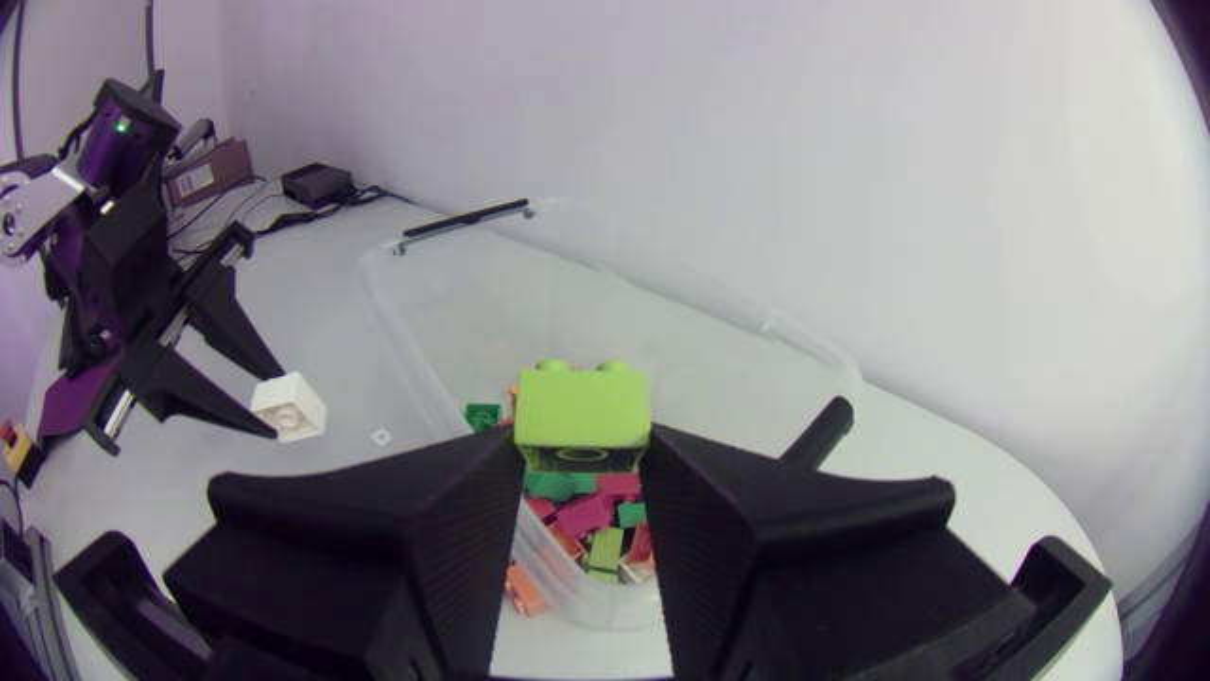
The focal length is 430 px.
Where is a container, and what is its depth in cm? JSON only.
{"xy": [719, 341], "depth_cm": 28.4}
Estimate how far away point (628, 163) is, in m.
0.520
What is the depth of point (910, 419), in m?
0.391
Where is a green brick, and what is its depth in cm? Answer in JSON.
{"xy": [581, 411], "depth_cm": 9.2}
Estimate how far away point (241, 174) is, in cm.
149.6
